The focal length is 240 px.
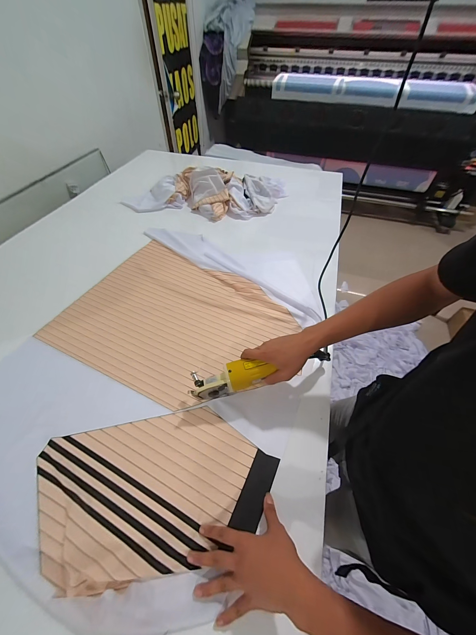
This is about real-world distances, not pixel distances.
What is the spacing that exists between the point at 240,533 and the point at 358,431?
0.806 feet

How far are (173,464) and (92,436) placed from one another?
186 millimetres

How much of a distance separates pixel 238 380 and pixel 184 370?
16.9cm

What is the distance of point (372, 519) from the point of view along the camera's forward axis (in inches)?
13.40

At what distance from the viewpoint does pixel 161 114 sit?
6.216ft

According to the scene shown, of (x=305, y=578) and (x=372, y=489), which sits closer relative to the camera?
(x=305, y=578)

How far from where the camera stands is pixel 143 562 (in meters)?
0.378

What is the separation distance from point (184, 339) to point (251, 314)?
0.202 meters

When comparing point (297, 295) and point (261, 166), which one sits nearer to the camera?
point (297, 295)

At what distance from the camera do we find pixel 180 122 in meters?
2.134

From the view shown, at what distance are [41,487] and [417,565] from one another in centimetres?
59.9

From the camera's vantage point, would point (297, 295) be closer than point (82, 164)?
Yes

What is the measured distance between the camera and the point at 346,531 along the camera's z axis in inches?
18.15

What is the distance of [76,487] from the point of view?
0.442m

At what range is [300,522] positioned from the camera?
16.13 inches

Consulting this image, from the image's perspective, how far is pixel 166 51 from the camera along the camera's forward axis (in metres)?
1.836

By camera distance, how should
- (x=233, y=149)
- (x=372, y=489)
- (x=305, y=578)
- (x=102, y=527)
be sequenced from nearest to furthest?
(x=305, y=578) < (x=372, y=489) < (x=102, y=527) < (x=233, y=149)

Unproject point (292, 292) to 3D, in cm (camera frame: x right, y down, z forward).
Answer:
(17.3, -8.0, 75.0)

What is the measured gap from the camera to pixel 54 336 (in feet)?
2.139

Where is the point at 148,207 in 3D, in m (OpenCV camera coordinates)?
(-0.411, -0.504, 1.082)

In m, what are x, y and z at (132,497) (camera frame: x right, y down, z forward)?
(-0.194, 0.332, 0.436)

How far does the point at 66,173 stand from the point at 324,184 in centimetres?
144.5

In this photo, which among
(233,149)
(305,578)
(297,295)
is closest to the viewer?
(305,578)
